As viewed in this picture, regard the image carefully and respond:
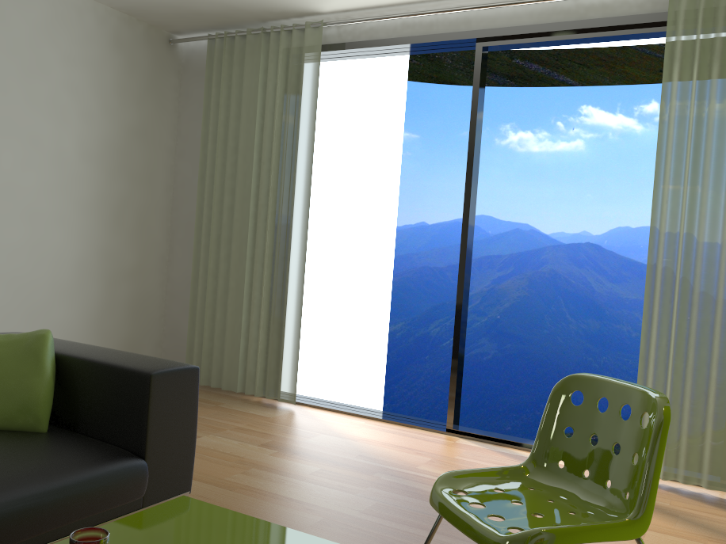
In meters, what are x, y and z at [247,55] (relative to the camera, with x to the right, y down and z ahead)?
(-0.81, -1.52, 4.94)

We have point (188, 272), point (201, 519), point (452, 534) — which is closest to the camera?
point (201, 519)

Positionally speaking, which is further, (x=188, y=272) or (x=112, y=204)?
(x=188, y=272)

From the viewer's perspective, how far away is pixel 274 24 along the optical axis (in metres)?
4.93

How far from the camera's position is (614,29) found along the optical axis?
154 inches

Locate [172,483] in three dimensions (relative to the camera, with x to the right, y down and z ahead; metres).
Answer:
(-0.68, 0.75, 2.49)

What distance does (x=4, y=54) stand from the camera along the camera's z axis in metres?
4.19

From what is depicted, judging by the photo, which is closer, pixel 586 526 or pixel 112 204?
pixel 586 526

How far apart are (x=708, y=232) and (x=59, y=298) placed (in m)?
3.92

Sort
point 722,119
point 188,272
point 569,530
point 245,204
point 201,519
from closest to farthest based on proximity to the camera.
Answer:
point 569,530 < point 201,519 < point 722,119 < point 245,204 < point 188,272

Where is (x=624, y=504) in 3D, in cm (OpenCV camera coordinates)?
(70, 62, 187)

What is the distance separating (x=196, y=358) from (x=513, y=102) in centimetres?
693

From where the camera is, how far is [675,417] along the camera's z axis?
3.61 m

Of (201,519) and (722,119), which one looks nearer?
(201,519)

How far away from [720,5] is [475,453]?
2663 millimetres

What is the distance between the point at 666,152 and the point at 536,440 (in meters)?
2.14

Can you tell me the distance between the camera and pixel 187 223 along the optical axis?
5.39 m

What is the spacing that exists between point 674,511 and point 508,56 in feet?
27.3

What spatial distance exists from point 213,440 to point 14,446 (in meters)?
1.64

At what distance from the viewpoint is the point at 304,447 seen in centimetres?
381

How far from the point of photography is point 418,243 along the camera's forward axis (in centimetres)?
1050

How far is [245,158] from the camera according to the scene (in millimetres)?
4965

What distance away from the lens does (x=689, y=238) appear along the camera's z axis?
358cm
